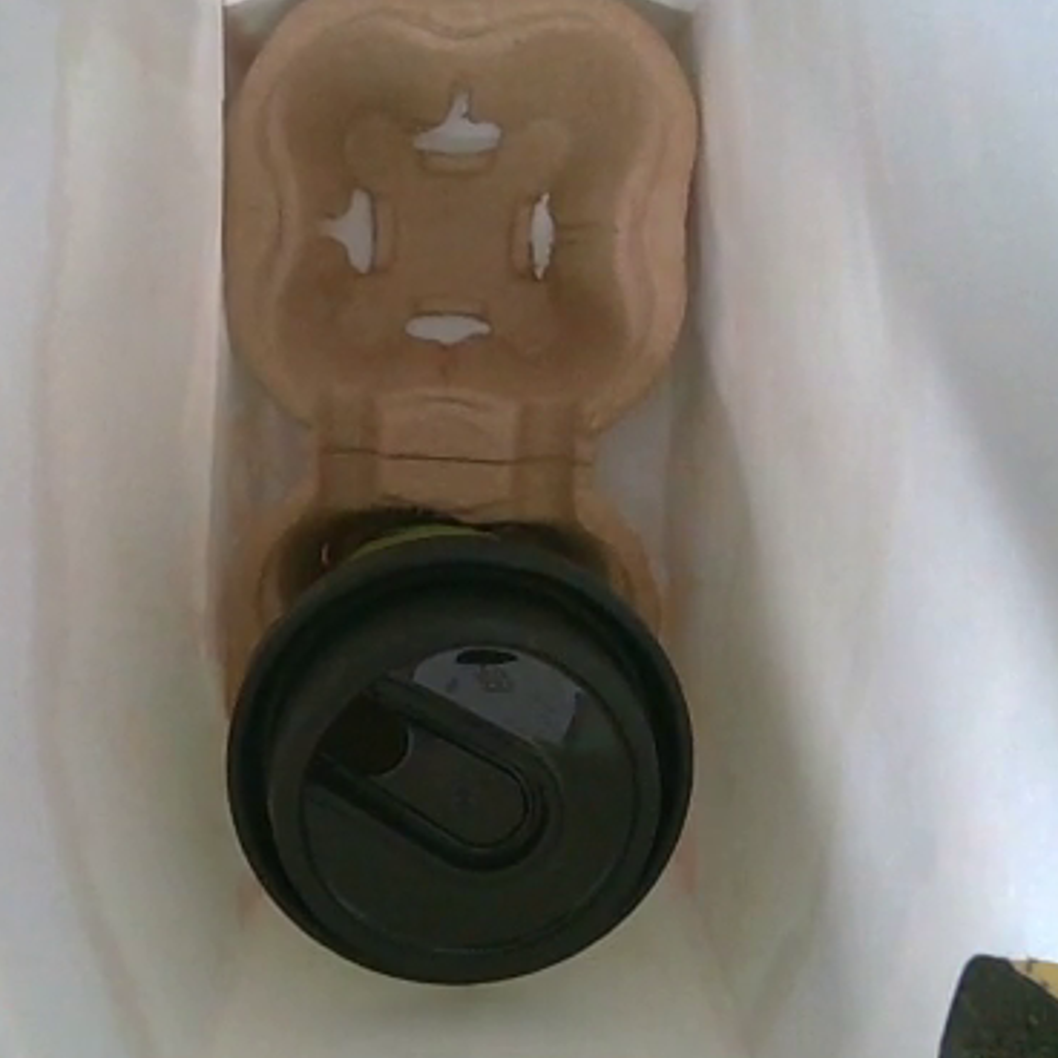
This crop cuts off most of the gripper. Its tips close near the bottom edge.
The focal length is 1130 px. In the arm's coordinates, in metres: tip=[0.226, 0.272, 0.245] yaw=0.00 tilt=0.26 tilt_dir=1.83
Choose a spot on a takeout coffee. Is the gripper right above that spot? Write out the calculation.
Takeout coffee: at (461, 763)
Going straight down, the gripper lands at: (424, 671)
Error right in the picture ~ 0.007 m
Error up in the picture ~ -0.017 m
Picture right, in the arm's axes = (cos(yaw), sin(yaw)) = (cos(0.00), sin(0.00)) = (1.000, 0.000)
Picture up, in the arm's axes = (-sin(yaw), cos(yaw)) = (0.000, 1.000)
Move = error right * picture right + error up * picture up = 0.007 * (1.000, 0.000) + (-0.017) * (0.000, 1.000) = (0.007, -0.017) m
Goal = tip + move = (0.226, 0.272) + (0.007, -0.017) = (0.233, 0.255) m
Distance to move = sqrt(0.007**2 + (-0.017)**2) = 0.018 m
Lined up (within 0.02 m)? 0.018 < 0.02, so yes
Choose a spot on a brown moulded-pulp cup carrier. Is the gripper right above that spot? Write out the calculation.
Brown moulded-pulp cup carrier: at (455, 194)
Going straight down, the gripper lands at: (424, 671)
Error right in the picture ~ 0.006 m
Error up in the picture ~ 0.096 m
Picture right, in the arm's axes = (cos(yaw), sin(yaw)) = (cos(0.00), sin(0.00)) = (1.000, 0.000)
Picture up, in the arm's axes = (-sin(yaw), cos(yaw)) = (0.000, 1.000)
Move = error right * picture right + error up * picture up = 0.006 * (1.000, 0.000) + 0.096 * (0.000, 1.000) = (0.006, 0.096) m
Goal = tip + move = (0.226, 0.272) + (0.006, 0.096) = (0.232, 0.368) m
Distance to move = sqrt(0.006**2 + 0.096**2) = 0.096 m
Lined up (within 0.02 m)? 0.096 >= 0.02, so no
